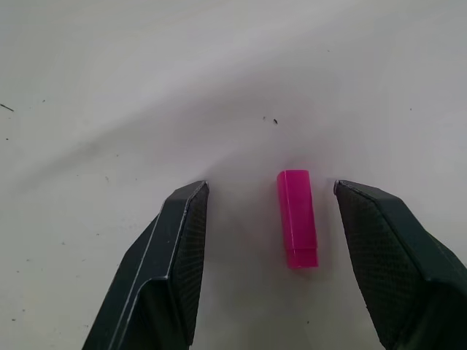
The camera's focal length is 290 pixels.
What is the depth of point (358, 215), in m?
0.08
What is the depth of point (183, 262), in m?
0.07
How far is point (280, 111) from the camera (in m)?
0.12
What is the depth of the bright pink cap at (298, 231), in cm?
10.1
